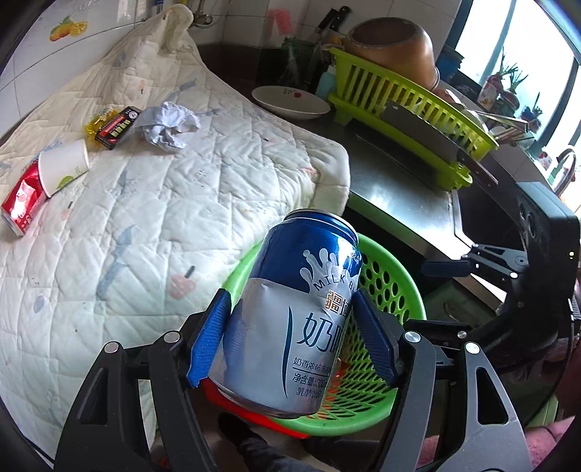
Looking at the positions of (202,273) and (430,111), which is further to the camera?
(430,111)

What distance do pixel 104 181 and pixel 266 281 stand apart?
0.295 meters

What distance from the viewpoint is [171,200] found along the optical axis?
23.4 cm

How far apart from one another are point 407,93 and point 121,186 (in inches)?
20.56

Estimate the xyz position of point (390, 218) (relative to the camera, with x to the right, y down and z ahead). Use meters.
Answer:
(0.152, -0.025, 0.324)

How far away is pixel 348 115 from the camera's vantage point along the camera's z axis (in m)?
0.459

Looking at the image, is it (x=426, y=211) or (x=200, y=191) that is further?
(x=426, y=211)

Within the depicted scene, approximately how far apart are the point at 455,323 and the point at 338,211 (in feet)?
0.782

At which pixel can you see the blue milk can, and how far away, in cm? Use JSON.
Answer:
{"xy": [291, 327], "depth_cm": 9.1}

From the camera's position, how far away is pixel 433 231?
33.1 cm

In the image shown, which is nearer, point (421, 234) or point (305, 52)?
point (421, 234)

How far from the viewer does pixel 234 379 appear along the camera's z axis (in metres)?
0.080

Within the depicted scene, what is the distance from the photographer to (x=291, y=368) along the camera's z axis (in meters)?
0.083

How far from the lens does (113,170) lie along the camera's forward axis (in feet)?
0.784

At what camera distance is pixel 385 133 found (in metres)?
0.436

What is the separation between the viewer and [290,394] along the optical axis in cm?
7.8

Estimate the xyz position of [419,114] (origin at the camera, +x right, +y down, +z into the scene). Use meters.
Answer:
(0.264, -0.250, 0.362)

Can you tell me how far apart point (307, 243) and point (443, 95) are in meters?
0.519
